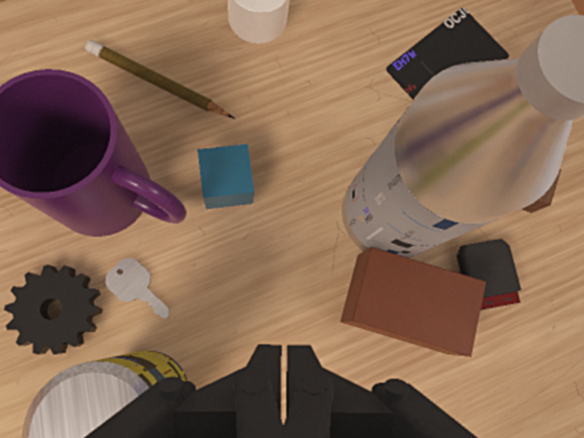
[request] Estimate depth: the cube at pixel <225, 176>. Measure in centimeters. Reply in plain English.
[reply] In camera coordinates, the cube at pixel <225, 176> has a depth of 33.9 cm.
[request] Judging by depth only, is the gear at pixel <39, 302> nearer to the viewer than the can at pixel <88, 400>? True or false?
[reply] false
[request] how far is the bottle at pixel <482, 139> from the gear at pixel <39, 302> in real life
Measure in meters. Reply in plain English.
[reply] The straight-line distance between the gear at pixel <39, 302> and the bottle at pixel <482, 139> is 0.275 m.
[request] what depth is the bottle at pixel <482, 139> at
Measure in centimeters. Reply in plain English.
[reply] Relative to the camera, the bottle at pixel <482, 139> sits at a depth of 19.8 cm.
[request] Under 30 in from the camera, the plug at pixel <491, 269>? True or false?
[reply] true
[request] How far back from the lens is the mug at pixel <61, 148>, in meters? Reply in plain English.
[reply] In this image, the depth of the mug at pixel <61, 148> is roughly 0.348 m.
